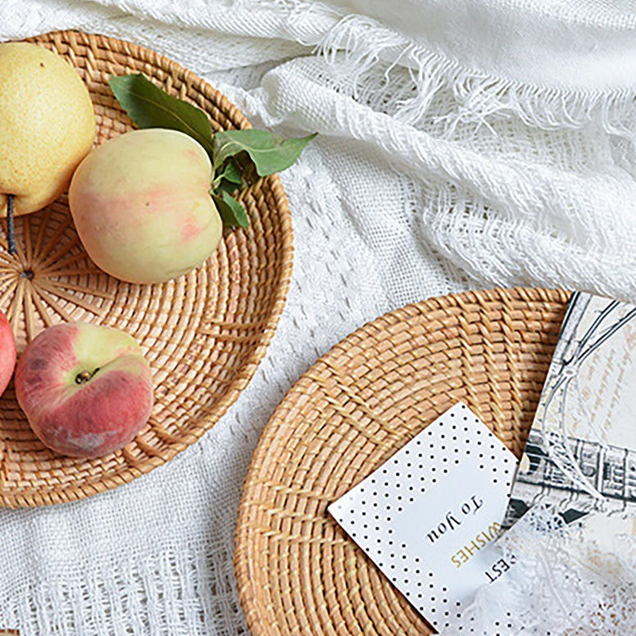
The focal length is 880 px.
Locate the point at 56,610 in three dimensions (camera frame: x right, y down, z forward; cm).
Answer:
(-19, 21, 63)

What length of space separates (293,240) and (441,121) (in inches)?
6.5

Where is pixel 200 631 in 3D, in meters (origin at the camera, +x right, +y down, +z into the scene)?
(-0.08, 0.22, 0.63)

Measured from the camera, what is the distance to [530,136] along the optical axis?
747 millimetres

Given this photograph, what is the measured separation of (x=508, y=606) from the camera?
0.60 meters

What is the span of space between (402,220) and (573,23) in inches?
8.0

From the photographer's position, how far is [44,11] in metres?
0.73

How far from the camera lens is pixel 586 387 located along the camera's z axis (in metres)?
0.66

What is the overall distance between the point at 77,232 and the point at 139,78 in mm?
130

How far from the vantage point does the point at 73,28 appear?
2.41 ft

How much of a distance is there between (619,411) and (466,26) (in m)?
0.32

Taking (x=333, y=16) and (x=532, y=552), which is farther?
(x=333, y=16)

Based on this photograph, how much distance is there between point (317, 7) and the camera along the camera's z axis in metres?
0.74

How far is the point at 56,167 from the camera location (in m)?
0.64

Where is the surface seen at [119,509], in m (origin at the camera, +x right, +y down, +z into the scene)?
(-0.15, 0.14, 0.65)

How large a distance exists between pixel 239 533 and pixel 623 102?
1.48 ft

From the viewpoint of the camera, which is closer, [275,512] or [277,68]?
[275,512]

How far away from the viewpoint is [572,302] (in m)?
0.67

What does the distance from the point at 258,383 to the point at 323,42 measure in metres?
0.29

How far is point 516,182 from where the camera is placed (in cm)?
71
